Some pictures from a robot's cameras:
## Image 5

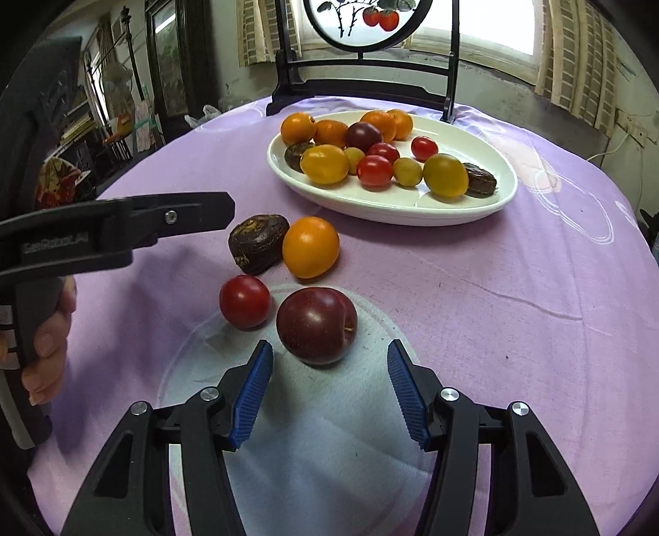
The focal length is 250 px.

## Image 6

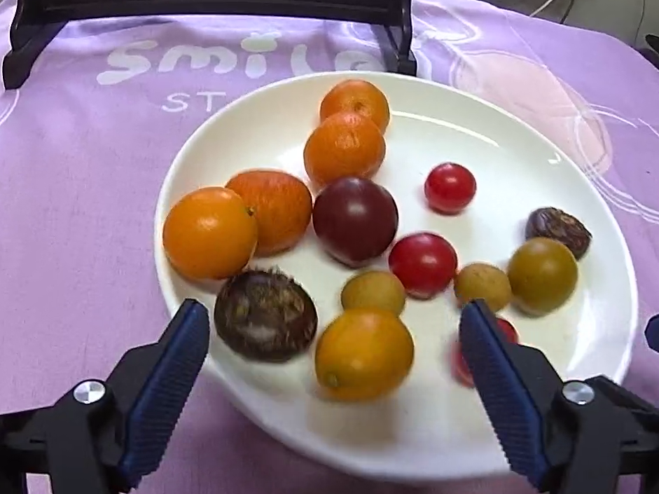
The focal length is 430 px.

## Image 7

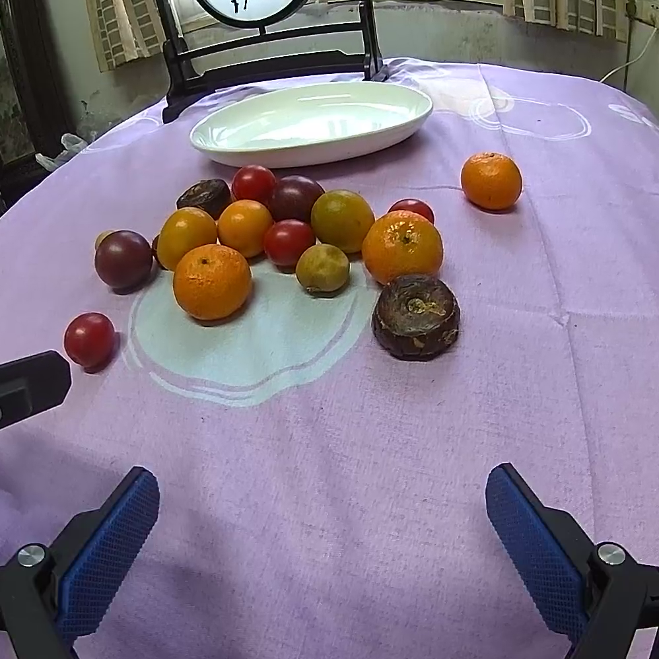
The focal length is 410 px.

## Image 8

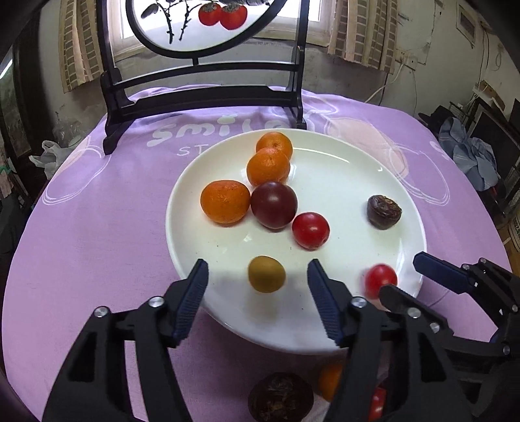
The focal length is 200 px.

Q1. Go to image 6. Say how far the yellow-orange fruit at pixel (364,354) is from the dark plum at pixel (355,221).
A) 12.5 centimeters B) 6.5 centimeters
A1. B

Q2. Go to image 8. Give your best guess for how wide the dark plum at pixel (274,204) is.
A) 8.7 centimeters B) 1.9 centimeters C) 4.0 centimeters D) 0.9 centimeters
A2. C

